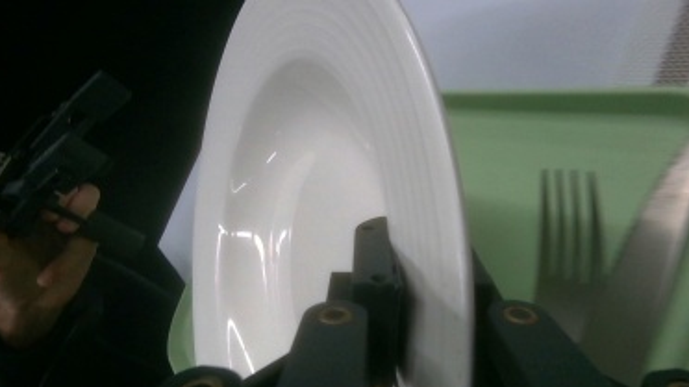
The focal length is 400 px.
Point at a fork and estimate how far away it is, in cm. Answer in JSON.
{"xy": [571, 274], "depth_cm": 15.2}
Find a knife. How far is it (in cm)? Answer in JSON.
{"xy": [625, 317], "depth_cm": 13.4}
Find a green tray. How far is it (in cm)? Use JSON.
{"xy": [613, 134], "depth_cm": 15.8}
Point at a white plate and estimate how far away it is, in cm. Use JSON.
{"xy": [328, 156], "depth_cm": 16.8}
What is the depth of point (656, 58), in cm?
16.0
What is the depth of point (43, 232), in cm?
30.5
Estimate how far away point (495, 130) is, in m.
0.200
